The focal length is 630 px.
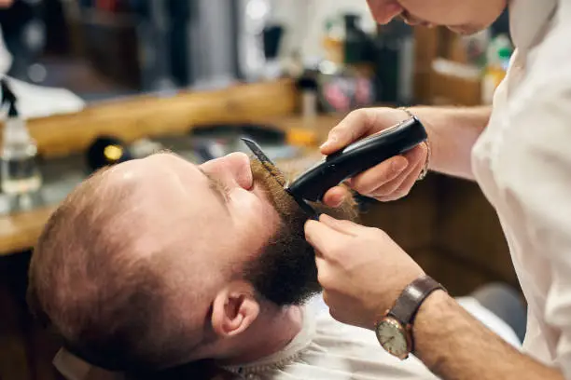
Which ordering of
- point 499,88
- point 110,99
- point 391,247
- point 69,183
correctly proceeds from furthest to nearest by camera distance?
point 110,99
point 69,183
point 499,88
point 391,247

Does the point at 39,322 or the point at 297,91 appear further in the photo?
the point at 297,91

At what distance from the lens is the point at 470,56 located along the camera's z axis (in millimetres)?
2533

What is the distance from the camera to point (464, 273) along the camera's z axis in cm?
265

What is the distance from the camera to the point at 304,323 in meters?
1.29

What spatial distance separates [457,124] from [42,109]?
4.81 ft

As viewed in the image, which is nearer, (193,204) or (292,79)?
(193,204)

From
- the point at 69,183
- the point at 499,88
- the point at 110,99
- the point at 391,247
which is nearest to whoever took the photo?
the point at 391,247

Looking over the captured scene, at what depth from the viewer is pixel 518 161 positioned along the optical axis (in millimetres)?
853

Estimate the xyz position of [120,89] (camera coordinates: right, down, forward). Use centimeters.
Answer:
(-62, -38, 239)

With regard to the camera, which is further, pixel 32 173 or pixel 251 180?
pixel 32 173

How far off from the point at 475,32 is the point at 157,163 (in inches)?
23.4

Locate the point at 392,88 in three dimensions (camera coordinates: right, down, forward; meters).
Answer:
(0.44, -0.42, 2.59)

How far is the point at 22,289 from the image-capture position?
1808 millimetres

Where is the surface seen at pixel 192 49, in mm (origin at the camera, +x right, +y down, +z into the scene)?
(-390, -591, 2646)

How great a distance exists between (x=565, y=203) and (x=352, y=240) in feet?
0.94

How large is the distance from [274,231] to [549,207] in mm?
467

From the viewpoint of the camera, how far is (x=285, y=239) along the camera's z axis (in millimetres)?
1105

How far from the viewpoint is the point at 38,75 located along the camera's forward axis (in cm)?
236

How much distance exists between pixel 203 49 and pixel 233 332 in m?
1.80

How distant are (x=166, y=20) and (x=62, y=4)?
0.51 metres

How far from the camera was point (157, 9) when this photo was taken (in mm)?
2635

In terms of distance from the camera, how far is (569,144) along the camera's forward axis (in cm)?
79
